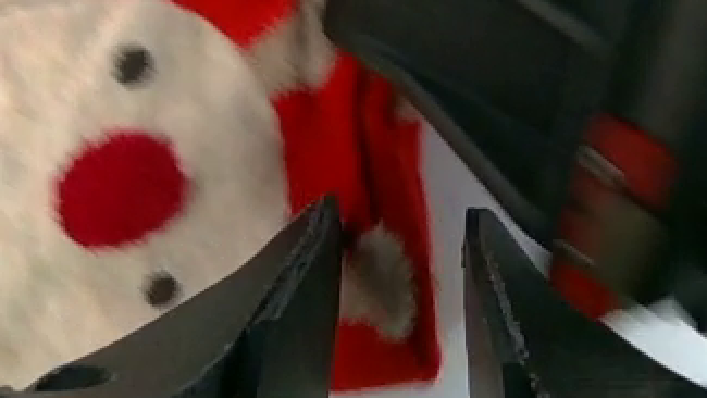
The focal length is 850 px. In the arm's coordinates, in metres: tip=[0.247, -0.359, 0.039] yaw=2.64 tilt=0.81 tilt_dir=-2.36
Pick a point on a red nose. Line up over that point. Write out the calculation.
Red nose: pixel (122, 188)
Going straight down, the gripper lands at: (377, 200)
Offset right in the picture ~ -0.048 m
Offset up in the picture ~ 0.004 m
Picture right, in the arm's axes = (cos(yaw), sin(yaw)) = (cos(2.64), sin(2.64)) = (-0.877, 0.481)
Picture up, in the arm's axes = (-sin(yaw), cos(yaw)) = (-0.481, -0.877)
Move = offset right * picture right + offset up * picture up = -0.048 * (-0.877, 0.481) + 0.004 * (-0.481, -0.877) = (0.040, -0.027) m
Goal = tip + move = (0.247, -0.359) + (0.040, -0.027) = (0.287, -0.386) m
Distance to move = sqrt(0.040**2 + (-0.027)**2) = 0.048 m
Lined up before moving (within 0.02 m)? 0.048 >= 0.02, so no
